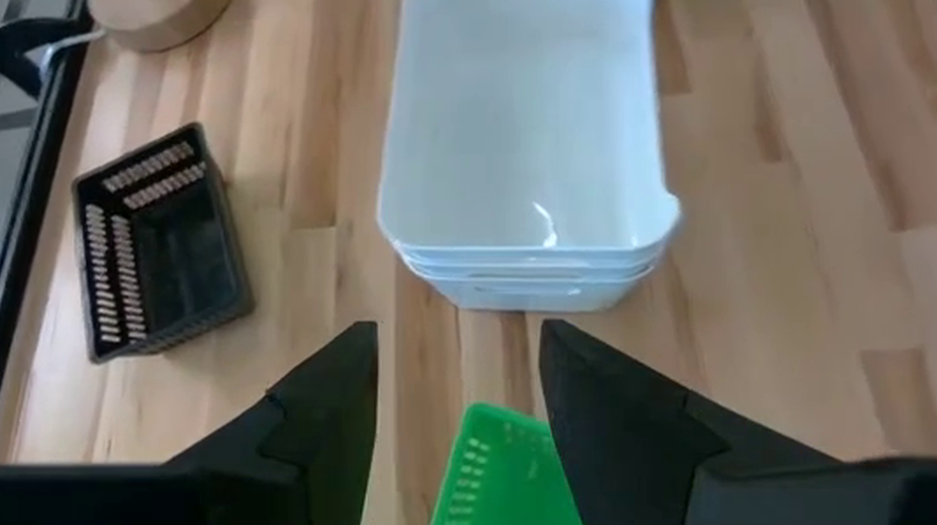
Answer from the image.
What depth would a depth sensor at the camera report for the green basket located at (505, 517)? Answer in millimeters. A rough figure will do. Number only. 322
What depth would a depth sensor at the camera report for the black basket located at (166, 283)? Answer in millimeters. A rough figure will do. Number only. 437
What depth would a depth sensor at the camera report for the white basket located at (524, 165)? Answer in millimeters. A rough figure will do. Number only. 394
Measure the straight-line distance from the green basket located at (505, 517) to the white basket located at (524, 165). Answer in millimeters. A rough figure will do. Number only. 223
Edge to edge, how wide is the black basket located at (166, 283)? Answer in millimeters. A rough figure will do. Number only. 111
